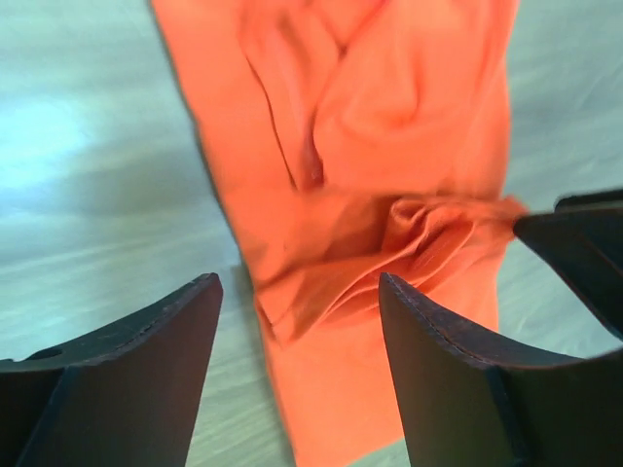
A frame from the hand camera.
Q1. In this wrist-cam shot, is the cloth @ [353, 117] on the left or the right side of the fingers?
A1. Right.

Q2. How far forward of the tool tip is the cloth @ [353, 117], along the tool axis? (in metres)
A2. Estimated 0.104 metres.

